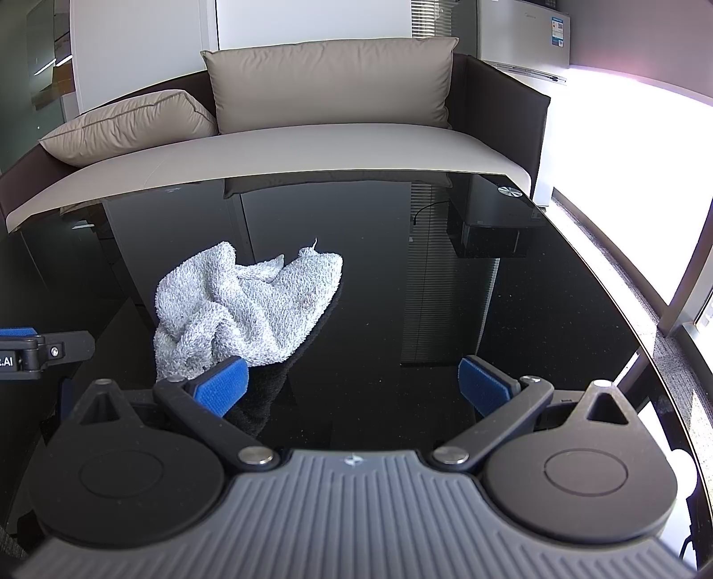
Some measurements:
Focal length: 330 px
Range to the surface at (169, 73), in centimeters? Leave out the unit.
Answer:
122.9
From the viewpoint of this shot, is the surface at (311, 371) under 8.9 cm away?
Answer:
nope
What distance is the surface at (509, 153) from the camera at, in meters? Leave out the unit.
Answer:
0.811
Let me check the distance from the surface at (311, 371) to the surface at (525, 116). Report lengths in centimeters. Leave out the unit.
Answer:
81.2
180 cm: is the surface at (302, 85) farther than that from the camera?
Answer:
nope
